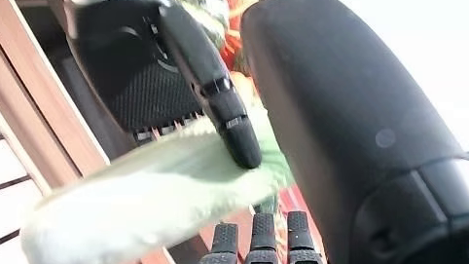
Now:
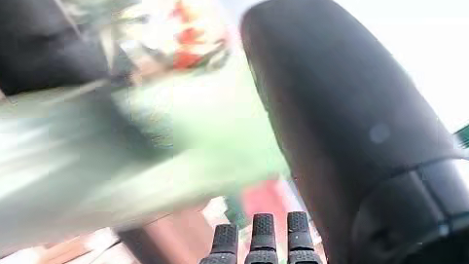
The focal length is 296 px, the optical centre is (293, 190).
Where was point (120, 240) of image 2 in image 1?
hidden
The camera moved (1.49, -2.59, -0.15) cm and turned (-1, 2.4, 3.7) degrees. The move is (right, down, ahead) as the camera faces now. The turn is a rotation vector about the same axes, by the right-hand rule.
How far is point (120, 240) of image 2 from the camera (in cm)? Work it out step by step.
Same point in image 1: hidden, so can't triangulate
Estimated depth ≈ 48.8 cm
